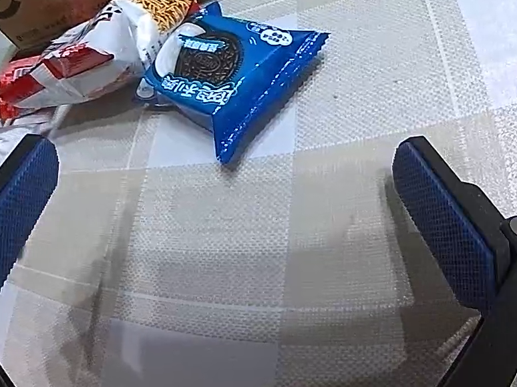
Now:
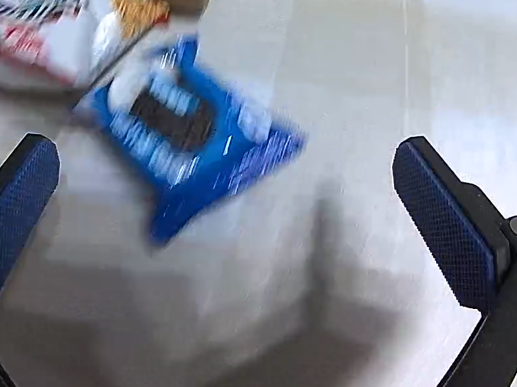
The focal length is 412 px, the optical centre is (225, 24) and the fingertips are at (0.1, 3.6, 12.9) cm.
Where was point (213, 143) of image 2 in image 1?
[245, 61]
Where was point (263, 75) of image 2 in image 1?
[285, 8]
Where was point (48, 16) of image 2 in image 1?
[88, 28]
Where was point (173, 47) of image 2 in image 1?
[198, 14]
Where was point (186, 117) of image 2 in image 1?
[217, 54]
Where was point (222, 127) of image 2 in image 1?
[249, 46]
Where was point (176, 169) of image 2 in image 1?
[219, 94]
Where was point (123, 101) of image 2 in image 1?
[167, 67]
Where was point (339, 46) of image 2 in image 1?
out of view
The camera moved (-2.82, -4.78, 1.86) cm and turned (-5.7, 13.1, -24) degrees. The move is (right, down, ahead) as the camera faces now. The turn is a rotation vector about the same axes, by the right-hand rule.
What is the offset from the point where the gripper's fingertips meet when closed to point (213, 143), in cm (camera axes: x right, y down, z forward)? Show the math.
Match in image 1: (245, 61)
Lens distortion: small
Without the rotation = (245, 61) rotated by (5.7, -13.1, 24) degrees = (144, 6)
Shift in y = 6 − 143 = -137 px
Pixels from centre = 6 − 24 = -18 px
Depth = (focal length × move down − pixels from centre × move ahead) / shift = (412 × (-4.78) − (-18) × 1.86) / (-137) = (-1969.36 − (-33.48)) / (-137) = -1935.88 / (-137) = 14.1 cm
Right of the camera = (x − centre x) × depth / focal length = (213 − 225) × 14.1 / 412 = -0.4 cm
Down from the camera = (y − centre y) × depth / focal length = (143 − 24) × 14.1 / 412 = 4.1 cm
From the fingertips = (right, down, depth) − fingertips = (-0.4, 4.1, 14.1) − (0.1, 3.6, 12.9) = (-0.5, 0.5, 1.2) cm
Between the fingers? maybe
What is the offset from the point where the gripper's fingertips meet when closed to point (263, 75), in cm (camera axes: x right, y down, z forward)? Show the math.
Match in image 1: (285, 8)
Lens distortion: small
Without the rotation = (285, 8) rotated by (5.7, -13.1, 24) degrees = (203, -26)
Shift in y = -26 − 75 = -101 px
Pixels from centre = -26 − 24 = -50 px
Depth = (focal length × move down − pixels from centre × move ahead) / shift = (412 × (-4.78) − (-50) × 1.86) / (-101) = (-1969.36 − (-93)) / (-101) = -1876.36 / (-101) = 18.6 cm
Right of the camera = (x − centre x) × depth / focal length = (263 − 225) × 18.6 / 412 = 1.7 cm
Down from the camera = (y − centre y) × depth / focal length = (75 − 24) × 18.6 / 412 = 2.3 cm
From the fingertips = (right, down, depth) − fingertips = (1.7, 2.3, 18.6) − (0.1, 3.6, 12.9) = (1.6, -1.3, 5.7) cm
Between the fingers? no
